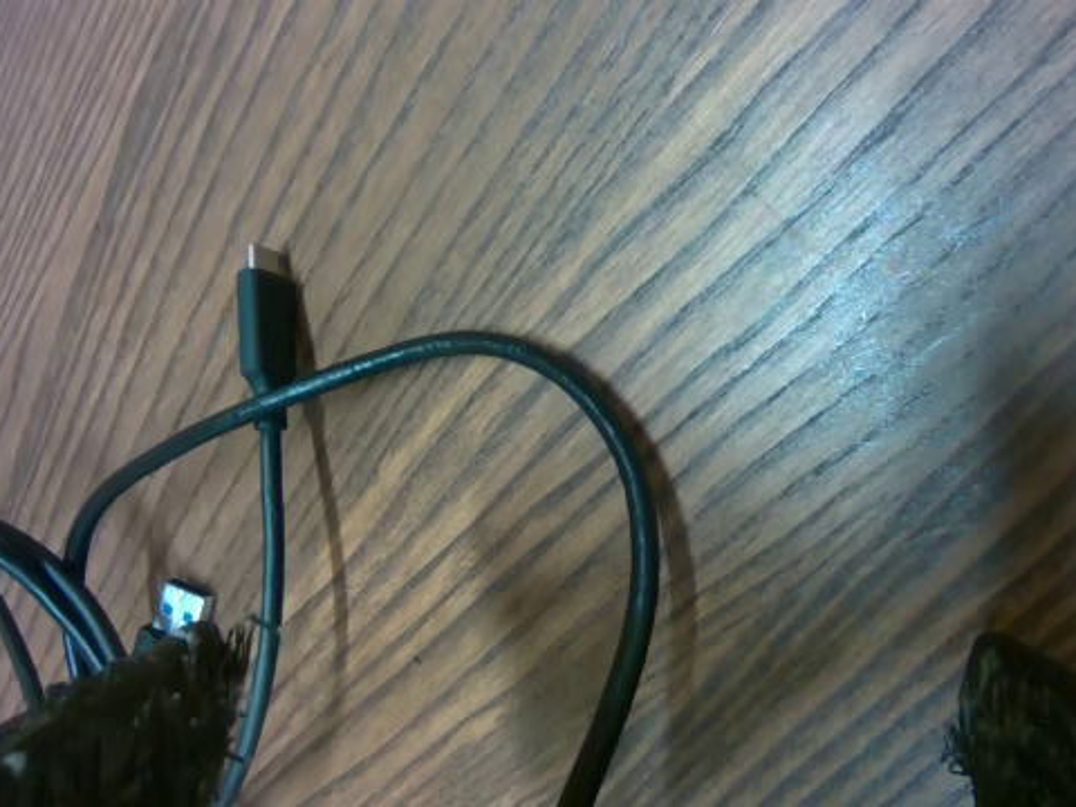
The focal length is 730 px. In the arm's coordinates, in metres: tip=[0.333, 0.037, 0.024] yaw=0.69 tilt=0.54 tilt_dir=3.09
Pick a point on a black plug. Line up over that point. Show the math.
Black plug: pixel (267, 292)
Where the gripper would land: (695, 586)
Gap right in the image ~ -0.097 m
Gap up in the image ~ 0.053 m
Image right, in the arm's axes = (cos(yaw), sin(yaw)) = (cos(0.69), sin(0.69)) = (0.771, 0.637)
Image up, in the arm's axes = (-sin(yaw), cos(yaw)) = (-0.637, 0.771)
Move = gap right * image right + gap up * image up = -0.097 * (0.771, 0.637) + 0.053 * (-0.637, 0.771) = (-0.109, -0.021) m
Target = tip + move = (0.333, 0.037) + (-0.109, -0.021) = (0.224, 0.016) m
Length of the move = sqrt((-0.109)**2 + (-0.021)**2) = 0.111 m
Lined up before moving (within 0.02 m)? 0.111 >= 0.02, so no
